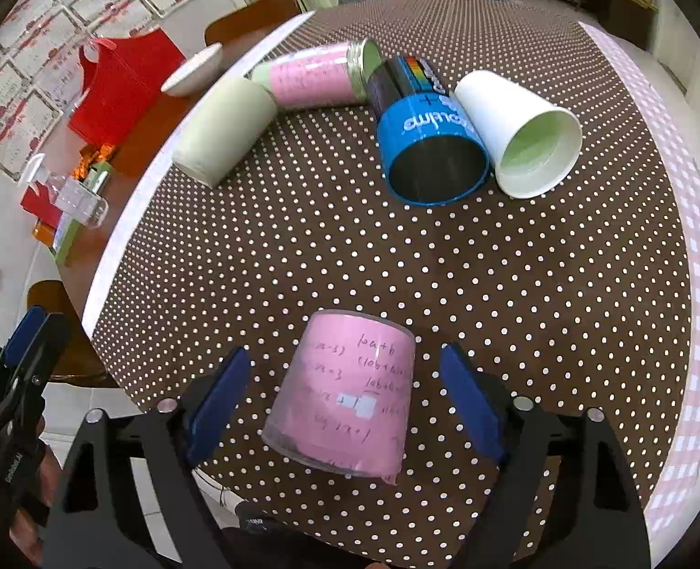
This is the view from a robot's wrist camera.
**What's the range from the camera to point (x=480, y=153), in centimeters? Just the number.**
13.9

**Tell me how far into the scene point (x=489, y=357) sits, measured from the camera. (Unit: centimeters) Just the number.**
14.4

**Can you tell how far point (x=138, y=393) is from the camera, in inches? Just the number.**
8.1

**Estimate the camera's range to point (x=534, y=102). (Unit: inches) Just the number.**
4.5

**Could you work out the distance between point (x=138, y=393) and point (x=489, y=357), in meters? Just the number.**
0.299

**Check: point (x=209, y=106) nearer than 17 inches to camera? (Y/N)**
Y.

